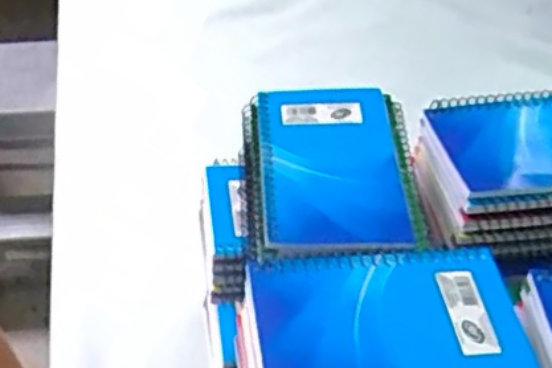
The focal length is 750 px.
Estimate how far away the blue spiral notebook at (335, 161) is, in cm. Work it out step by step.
Edge pixels: (247, 171), (410, 171)
Actual size: about 9.7 cm
Apparent size = 410 - 247 = 163 px
Depth = focal length * actual size / apparent size = 750 * 9.7 / 163 = 44.6 cm
